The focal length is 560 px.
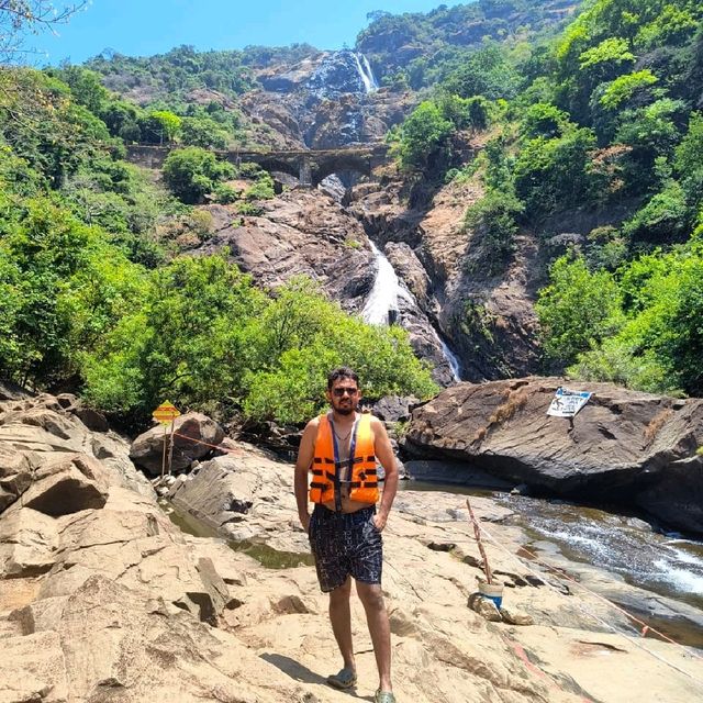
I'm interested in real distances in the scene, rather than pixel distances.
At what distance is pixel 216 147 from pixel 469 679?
2626 inches

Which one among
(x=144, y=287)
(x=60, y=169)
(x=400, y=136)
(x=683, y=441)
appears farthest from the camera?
(x=400, y=136)

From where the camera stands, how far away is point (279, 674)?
9.95 feet

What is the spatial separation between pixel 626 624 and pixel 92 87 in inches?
2662

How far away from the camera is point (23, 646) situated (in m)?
2.73

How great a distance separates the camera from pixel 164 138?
5997 centimetres

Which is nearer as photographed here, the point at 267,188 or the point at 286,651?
the point at 286,651

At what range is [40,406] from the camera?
13.5 metres

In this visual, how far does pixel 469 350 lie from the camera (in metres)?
35.0

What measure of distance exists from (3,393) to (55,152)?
1386 inches

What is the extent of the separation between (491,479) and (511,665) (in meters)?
13.9

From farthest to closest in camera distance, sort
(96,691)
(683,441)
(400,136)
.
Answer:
(400,136) → (683,441) → (96,691)

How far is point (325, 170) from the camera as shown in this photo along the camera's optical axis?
5653 cm

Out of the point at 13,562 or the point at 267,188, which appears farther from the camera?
the point at 267,188

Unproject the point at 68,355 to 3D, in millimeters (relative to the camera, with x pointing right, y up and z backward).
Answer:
(-9409, -128, -18688)

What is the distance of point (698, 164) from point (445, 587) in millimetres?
31130

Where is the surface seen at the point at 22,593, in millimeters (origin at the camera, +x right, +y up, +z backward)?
(-2560, -1885, -4371)

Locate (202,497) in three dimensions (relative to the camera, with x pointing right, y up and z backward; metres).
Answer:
(-2.96, -2.89, -11.16)

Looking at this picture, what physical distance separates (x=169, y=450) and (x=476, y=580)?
28.3ft

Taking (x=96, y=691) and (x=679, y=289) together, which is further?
(x=679, y=289)

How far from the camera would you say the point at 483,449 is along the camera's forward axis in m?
17.6

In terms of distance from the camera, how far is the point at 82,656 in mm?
2648

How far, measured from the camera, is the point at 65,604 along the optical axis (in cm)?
312
